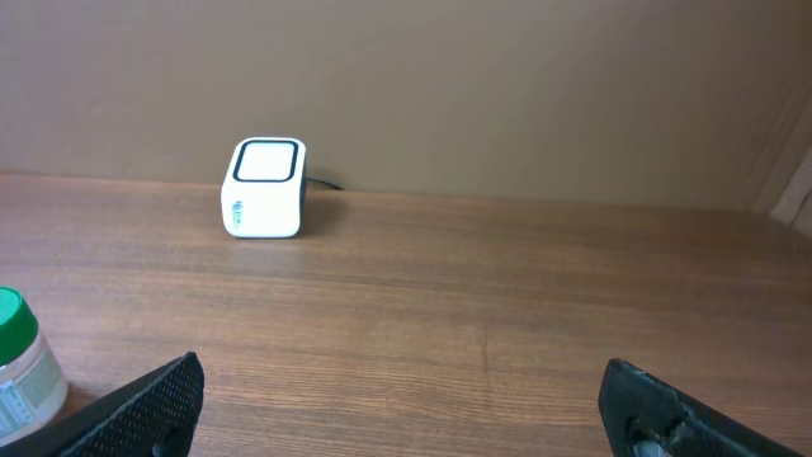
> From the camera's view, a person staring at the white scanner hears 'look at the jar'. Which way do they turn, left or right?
left
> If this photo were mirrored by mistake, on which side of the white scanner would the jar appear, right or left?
right
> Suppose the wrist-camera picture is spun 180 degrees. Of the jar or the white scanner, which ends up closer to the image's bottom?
the white scanner
